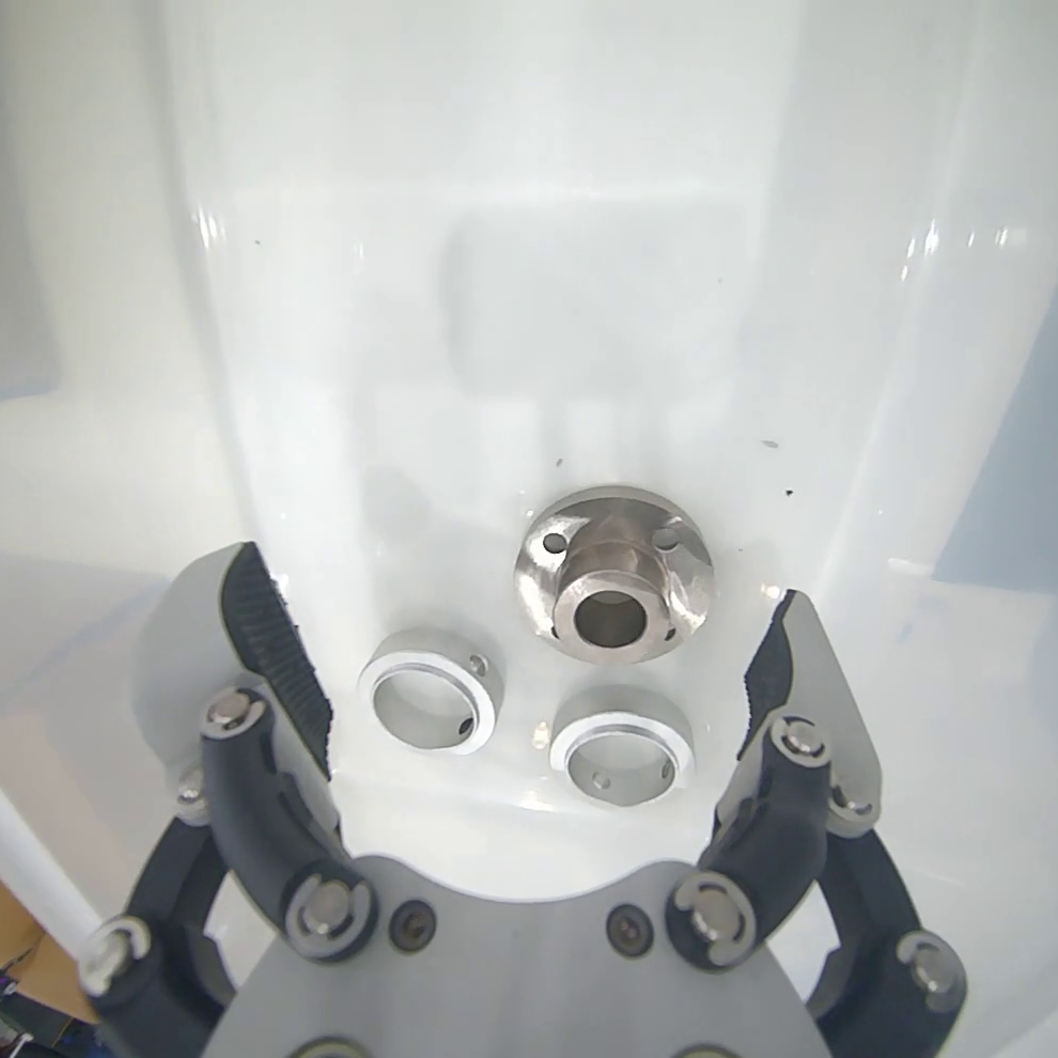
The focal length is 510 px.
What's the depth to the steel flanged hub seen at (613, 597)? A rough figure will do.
approximately 5 inches

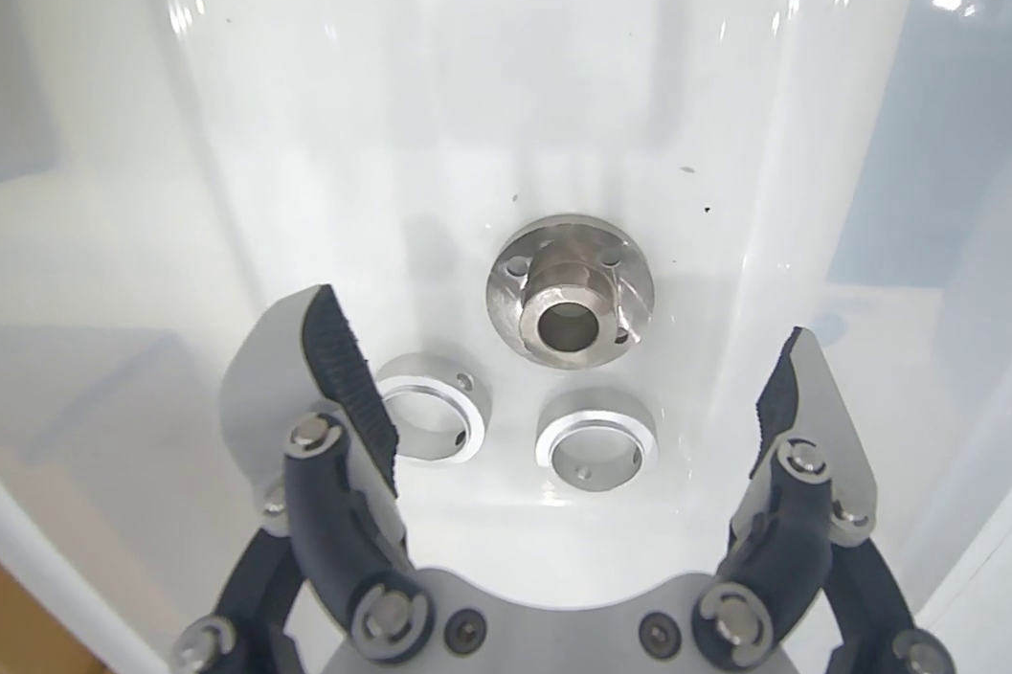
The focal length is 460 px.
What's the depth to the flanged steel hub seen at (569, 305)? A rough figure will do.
approximately 5 inches

